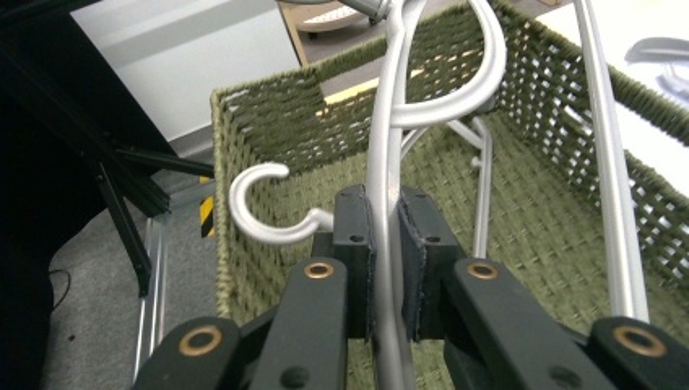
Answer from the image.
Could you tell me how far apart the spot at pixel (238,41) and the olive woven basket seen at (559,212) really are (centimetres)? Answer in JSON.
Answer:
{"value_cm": 126.4}
